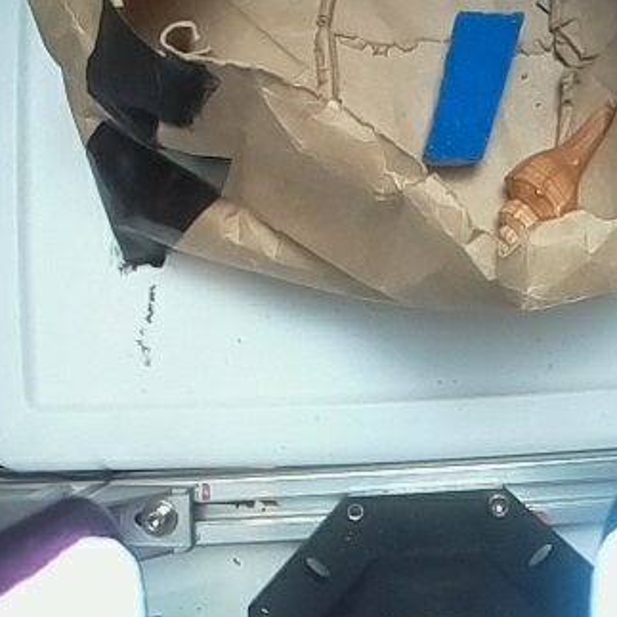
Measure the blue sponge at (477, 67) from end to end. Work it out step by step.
Real span ≈ 7.0 cm
Edge pixels: (455, 165), (490, 14)
Span in the image = √((490 - 455)² + (165 - 14)²) = 155 px
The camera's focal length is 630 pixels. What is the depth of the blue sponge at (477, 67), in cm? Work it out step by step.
Distance = focal length · real span / span in the image = 630 · 7.0 / 155 = 28.5 cm
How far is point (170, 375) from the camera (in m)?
0.302
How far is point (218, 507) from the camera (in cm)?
30.6
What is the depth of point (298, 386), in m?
0.301
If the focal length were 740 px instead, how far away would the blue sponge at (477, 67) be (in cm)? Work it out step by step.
Distance = focal length · real span / span in the image = 740 · 7.0 / 155 = 33.4 cm
